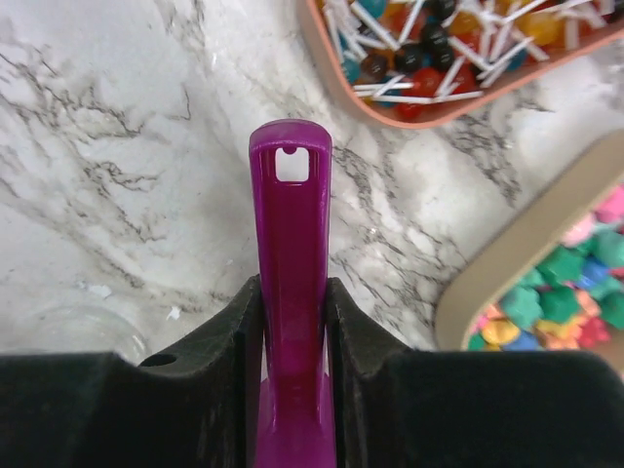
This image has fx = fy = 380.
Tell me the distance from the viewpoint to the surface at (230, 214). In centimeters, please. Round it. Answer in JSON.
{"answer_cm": 21}
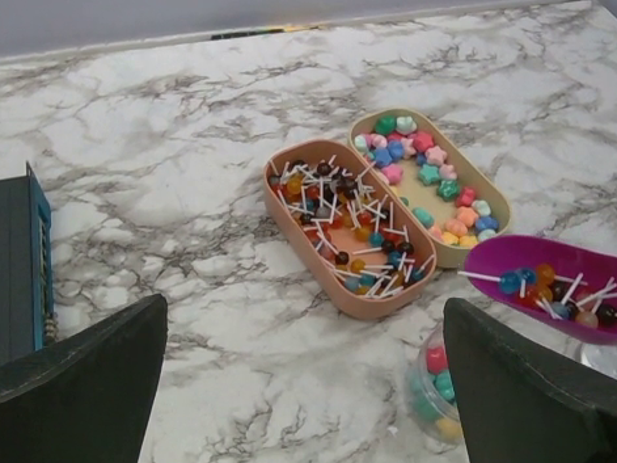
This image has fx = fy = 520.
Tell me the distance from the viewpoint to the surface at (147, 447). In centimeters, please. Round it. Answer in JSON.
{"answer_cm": 39}
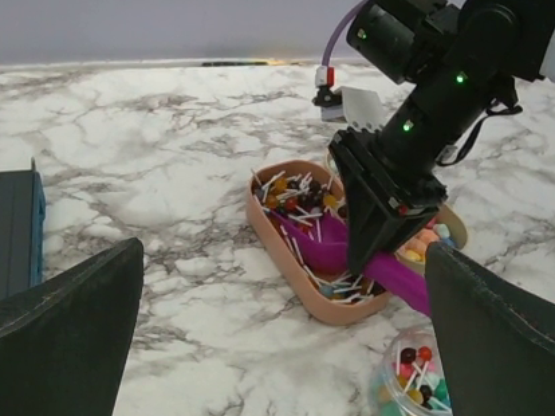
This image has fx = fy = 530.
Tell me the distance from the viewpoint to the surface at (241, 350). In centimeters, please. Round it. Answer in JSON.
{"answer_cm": 48}
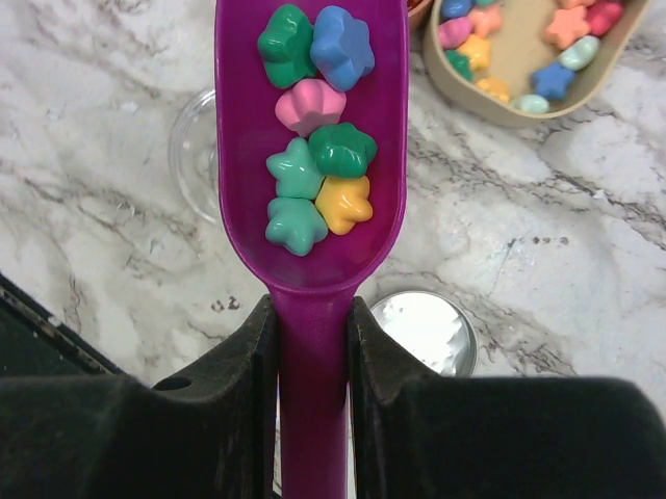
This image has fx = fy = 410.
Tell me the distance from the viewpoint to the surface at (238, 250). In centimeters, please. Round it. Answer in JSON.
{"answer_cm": 13}
